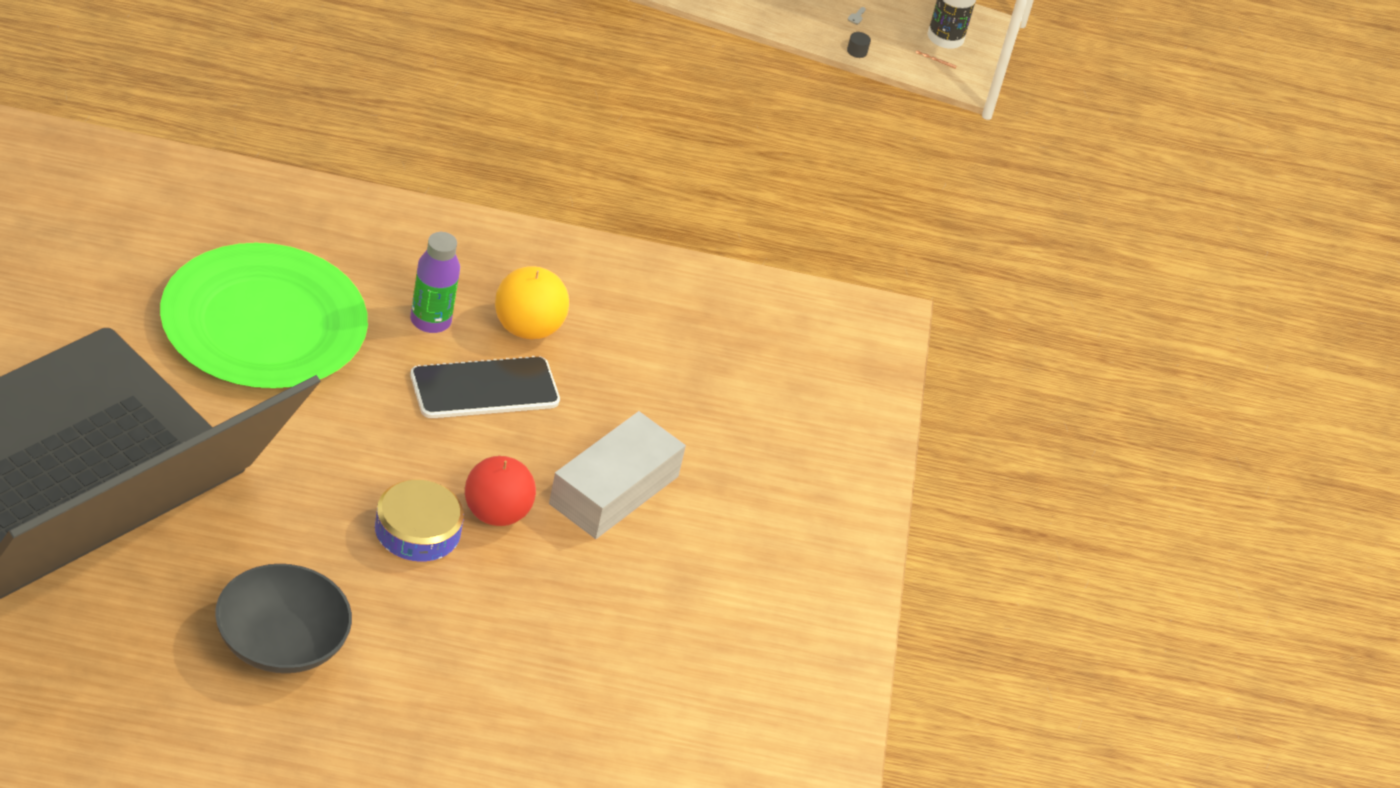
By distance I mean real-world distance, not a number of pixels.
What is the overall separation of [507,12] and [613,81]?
0.205 meters

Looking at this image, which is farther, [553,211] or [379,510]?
[553,211]

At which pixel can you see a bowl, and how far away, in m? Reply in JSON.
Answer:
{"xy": [283, 617], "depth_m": 3.096}

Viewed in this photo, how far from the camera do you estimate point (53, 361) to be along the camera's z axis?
3268 mm

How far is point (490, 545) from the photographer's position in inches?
126.39

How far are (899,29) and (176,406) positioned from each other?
1946 mm

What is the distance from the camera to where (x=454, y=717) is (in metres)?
3.052

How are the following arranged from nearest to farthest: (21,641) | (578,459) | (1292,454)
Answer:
1. (21,641)
2. (578,459)
3. (1292,454)

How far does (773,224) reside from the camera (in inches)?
180.32

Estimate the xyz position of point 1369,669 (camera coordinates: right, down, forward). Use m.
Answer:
(0.861, 0.354, 4.172)

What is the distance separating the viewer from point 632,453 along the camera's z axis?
3.266 m

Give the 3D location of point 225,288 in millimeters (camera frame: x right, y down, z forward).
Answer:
(-496, -110, 3394)

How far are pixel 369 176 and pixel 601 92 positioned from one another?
40.3cm

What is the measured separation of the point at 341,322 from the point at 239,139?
1203mm

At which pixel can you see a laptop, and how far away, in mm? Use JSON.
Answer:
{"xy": [100, 435], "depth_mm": 3208}

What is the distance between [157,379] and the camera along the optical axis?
3.275 meters

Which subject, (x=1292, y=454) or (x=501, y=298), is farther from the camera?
(x=1292, y=454)

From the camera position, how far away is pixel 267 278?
341.3cm

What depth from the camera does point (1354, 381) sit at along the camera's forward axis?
455.4 cm
